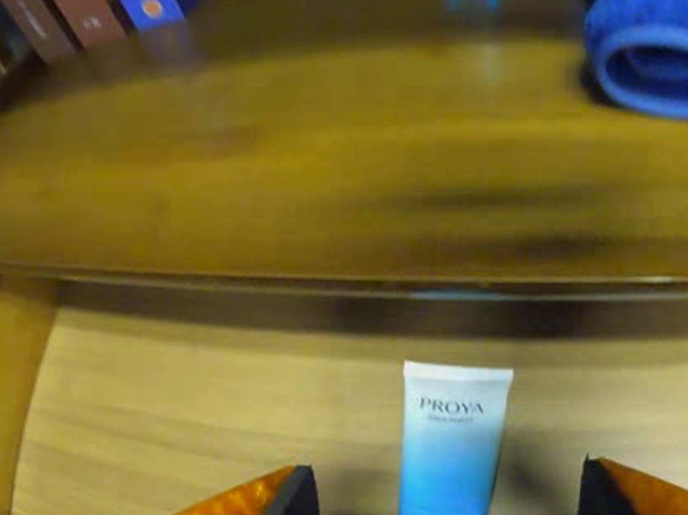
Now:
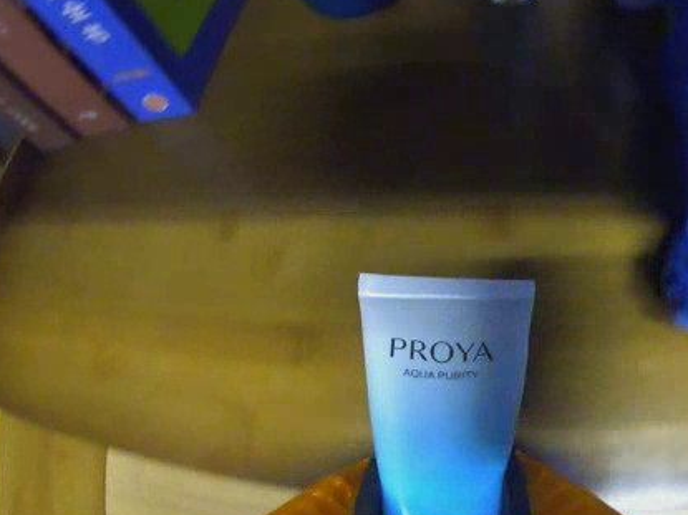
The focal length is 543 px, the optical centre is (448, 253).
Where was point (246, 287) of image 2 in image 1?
[198, 113]
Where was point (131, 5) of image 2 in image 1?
out of view
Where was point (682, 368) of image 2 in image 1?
[630, 145]
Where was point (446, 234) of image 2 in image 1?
[391, 61]
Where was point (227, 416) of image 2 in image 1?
[148, 212]
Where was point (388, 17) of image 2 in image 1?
out of view
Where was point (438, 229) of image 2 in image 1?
[384, 59]
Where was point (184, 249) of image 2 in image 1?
[151, 97]
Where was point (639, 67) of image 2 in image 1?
out of view
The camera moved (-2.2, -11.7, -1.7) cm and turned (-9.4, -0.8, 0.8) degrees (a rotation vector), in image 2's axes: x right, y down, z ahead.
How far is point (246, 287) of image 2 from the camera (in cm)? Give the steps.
Match in image 1: (198, 113)
Lens distortion: too large to triangulate
Estimated depth ≈ 21.4 cm
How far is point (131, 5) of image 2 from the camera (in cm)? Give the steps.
Match in image 1: out of view, so can't triangulate
Estimated depth ≈ 20.2 cm
